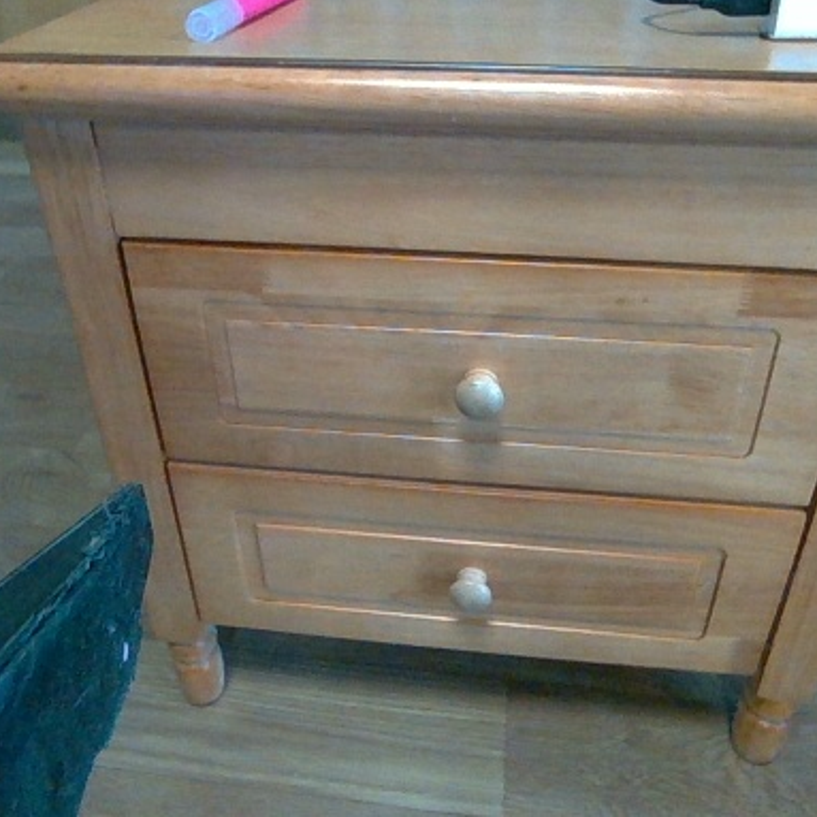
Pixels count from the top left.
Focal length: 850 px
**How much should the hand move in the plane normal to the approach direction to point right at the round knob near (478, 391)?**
Right 2.4 centimeters and down 18.3 centimeters.

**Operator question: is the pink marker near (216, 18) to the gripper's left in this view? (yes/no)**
Yes.

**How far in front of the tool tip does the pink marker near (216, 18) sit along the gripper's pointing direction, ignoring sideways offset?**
35.5 centimeters.

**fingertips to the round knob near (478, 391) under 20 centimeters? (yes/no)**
No.

